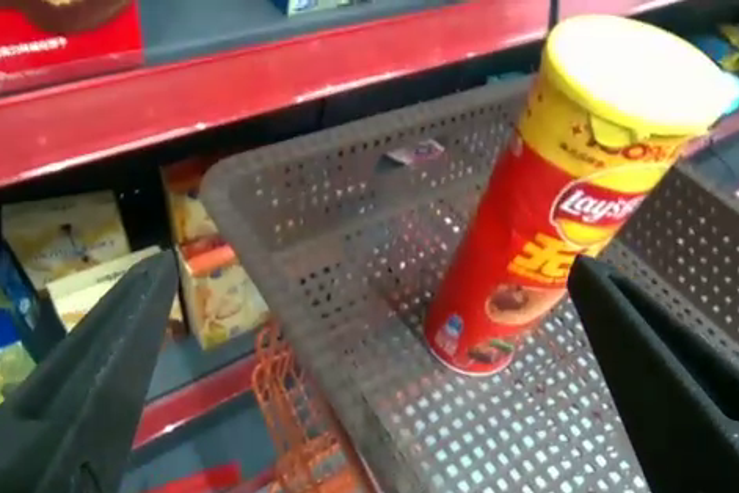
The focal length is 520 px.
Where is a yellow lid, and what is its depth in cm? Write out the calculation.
Pixel: (647, 83)
Edge pixels: (553, 31), (716, 119)
Apparent size = sqrt((716 - 553)**2 + (119 - 31)**2) = 185 px
Real size ~ 6.9 cm
Distance = focal length * real size / apparent size = 520 * 6.9 / 185 = 19.4 cm
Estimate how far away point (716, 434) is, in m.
0.08
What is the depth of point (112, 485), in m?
0.09
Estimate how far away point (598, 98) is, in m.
0.19
